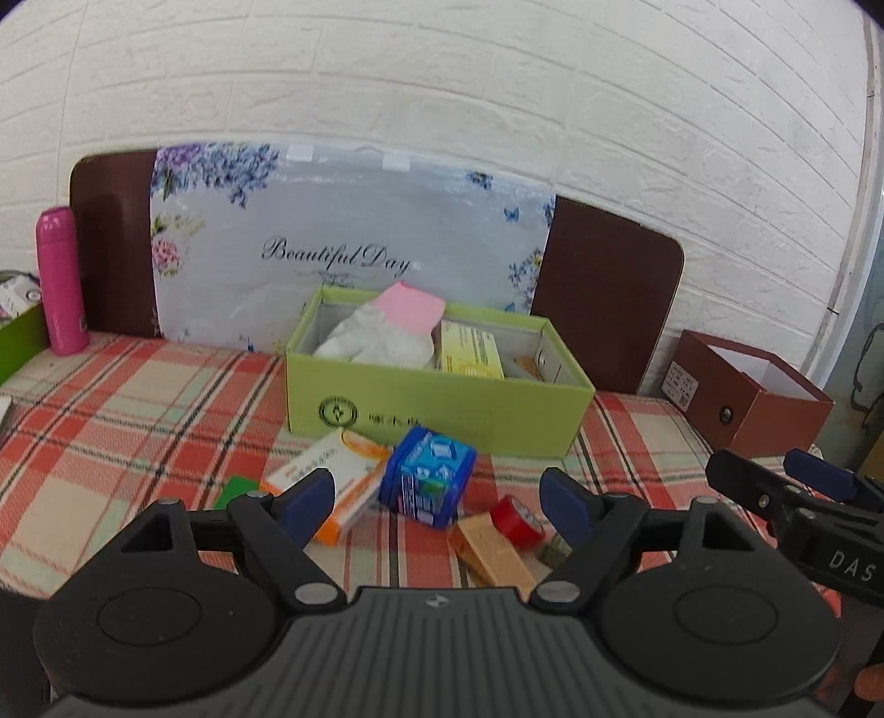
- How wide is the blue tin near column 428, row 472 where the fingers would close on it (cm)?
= 5.8
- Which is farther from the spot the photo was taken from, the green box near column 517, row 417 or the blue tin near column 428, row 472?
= green box
